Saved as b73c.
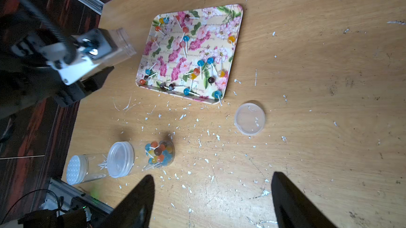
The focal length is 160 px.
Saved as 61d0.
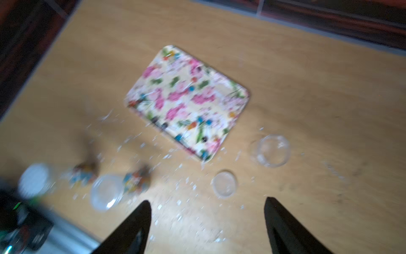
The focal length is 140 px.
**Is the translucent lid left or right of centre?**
Left

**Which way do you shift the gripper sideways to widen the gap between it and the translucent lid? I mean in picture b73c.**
Right

